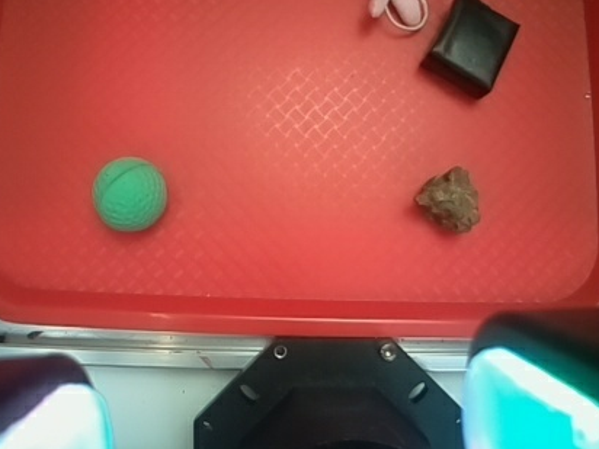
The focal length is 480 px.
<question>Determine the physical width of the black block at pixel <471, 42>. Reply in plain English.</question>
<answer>To grasp the black block at pixel <471, 42>, the gripper must open about 4.1cm.</answer>
